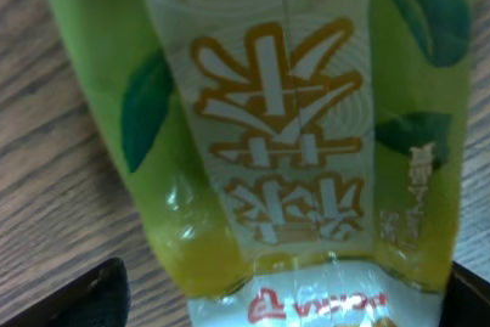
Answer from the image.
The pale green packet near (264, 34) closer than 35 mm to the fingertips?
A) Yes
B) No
B
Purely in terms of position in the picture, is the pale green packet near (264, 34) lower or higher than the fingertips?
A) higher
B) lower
A
